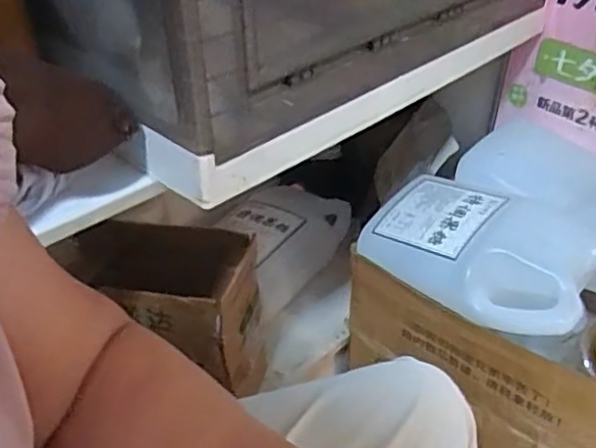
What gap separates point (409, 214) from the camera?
0.899 meters

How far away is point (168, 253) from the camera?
0.909 meters

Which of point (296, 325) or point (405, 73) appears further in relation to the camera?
point (296, 325)

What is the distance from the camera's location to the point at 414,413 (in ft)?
1.733

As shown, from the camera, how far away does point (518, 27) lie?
0.902 metres

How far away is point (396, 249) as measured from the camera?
88.1 cm

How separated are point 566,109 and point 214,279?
61.0 centimetres

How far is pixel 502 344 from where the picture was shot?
78.3 centimetres

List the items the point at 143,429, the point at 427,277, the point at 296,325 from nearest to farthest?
1. the point at 143,429
2. the point at 427,277
3. the point at 296,325

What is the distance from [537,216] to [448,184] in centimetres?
16.0

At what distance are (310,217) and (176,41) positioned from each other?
2.127ft

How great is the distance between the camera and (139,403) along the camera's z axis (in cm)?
32.3

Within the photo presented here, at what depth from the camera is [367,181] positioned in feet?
4.111

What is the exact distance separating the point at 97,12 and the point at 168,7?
13.2 cm

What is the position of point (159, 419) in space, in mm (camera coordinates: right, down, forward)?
(-69, 98, 318)

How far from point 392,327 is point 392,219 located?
0.161m

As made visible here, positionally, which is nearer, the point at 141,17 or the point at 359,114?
the point at 141,17

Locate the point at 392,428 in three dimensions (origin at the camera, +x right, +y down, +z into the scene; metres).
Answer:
(0.081, 0.173, 0.527)

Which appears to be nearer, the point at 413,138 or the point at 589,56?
the point at 589,56

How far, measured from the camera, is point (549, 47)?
981 millimetres

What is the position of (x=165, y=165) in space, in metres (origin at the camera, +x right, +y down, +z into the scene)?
(-0.128, -0.056, 0.637)

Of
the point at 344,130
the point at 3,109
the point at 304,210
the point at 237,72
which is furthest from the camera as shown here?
the point at 304,210

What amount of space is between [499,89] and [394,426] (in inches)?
28.50
